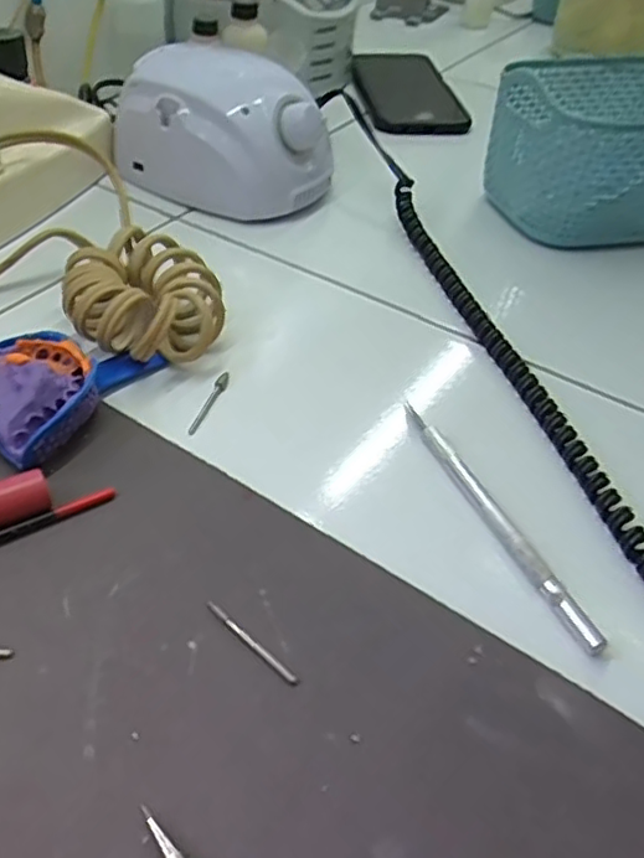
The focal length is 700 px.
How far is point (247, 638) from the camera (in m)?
0.243
